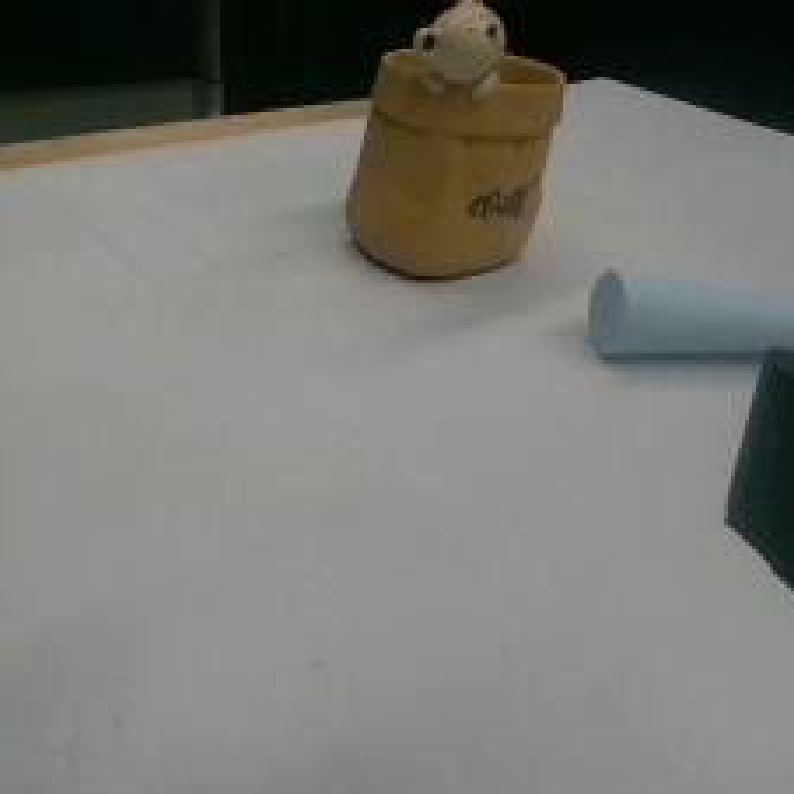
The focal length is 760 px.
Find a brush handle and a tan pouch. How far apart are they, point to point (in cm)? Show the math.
Brush handle: pixel (732, 320), depth ≈ 27.2 cm
Tan pouch: pixel (452, 166), depth ≈ 29.0 cm
Gap across the image ≈ 11.5 cm
Depth gap = 29.0 - 27.2 = 1.8 cm
Straight-line distance = sqrt(gap across the image^2 + depth gap^2) = sqrt(11.5^2 + 1.8^2) = 11.6 cm
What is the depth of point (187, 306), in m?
0.286
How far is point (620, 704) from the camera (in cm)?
16.1
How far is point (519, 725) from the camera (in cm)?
15.5
